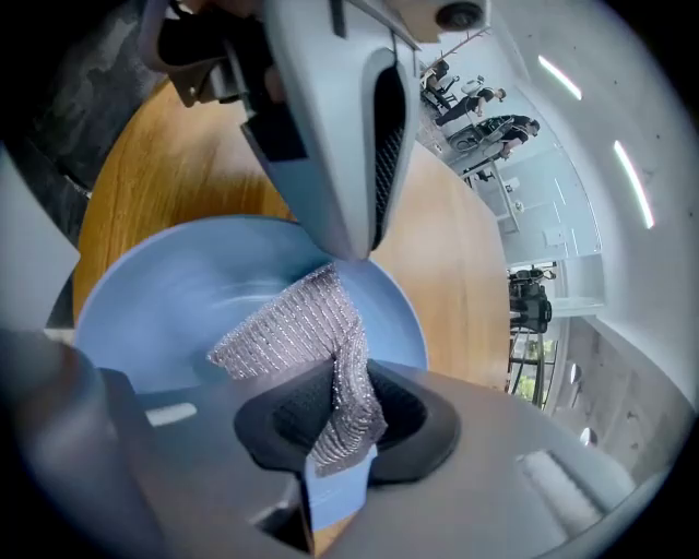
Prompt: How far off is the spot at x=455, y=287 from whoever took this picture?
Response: 0.238 m, roughly.

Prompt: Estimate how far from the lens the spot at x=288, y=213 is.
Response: Maybe 0.115 m.

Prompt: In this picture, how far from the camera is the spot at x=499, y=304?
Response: I'd estimate 0.415 m.

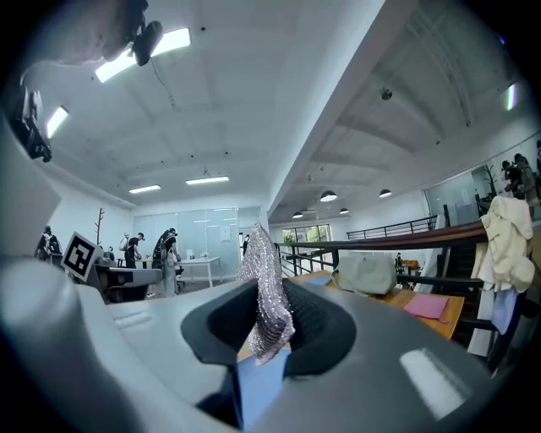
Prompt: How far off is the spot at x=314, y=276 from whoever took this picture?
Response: 0.882 m, roughly.

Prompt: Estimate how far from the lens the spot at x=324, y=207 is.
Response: Maybe 6.311 m.

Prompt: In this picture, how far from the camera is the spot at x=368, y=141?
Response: I'd estimate 2.999 m.

